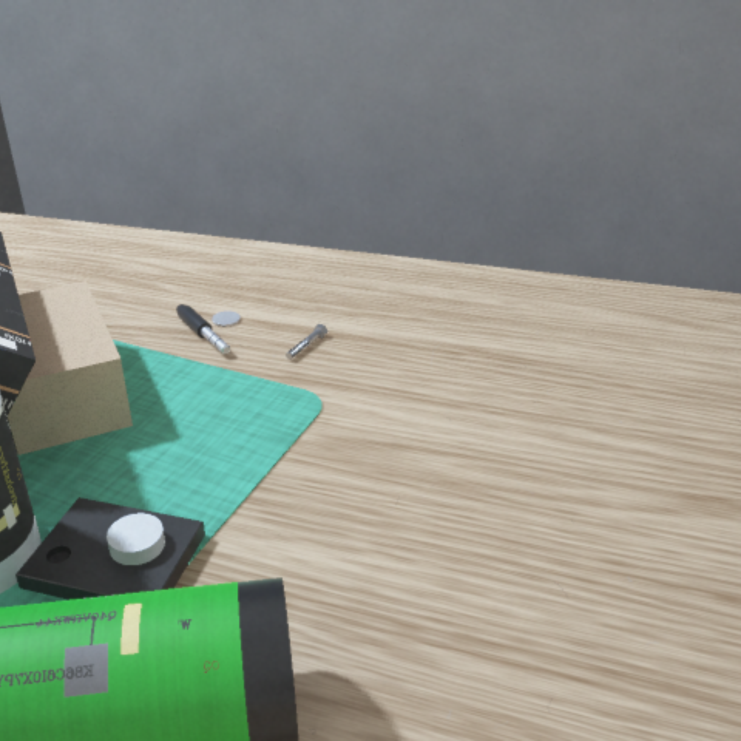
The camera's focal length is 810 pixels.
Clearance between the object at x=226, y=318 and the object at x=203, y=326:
0.7 centimeters
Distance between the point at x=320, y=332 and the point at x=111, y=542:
21.3 centimeters
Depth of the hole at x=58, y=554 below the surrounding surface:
0.3 centimeters
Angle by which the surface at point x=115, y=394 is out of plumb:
0 degrees
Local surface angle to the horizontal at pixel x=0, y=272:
36 degrees
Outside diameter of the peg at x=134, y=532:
2.3 centimeters
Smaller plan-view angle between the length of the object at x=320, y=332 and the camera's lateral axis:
60 degrees
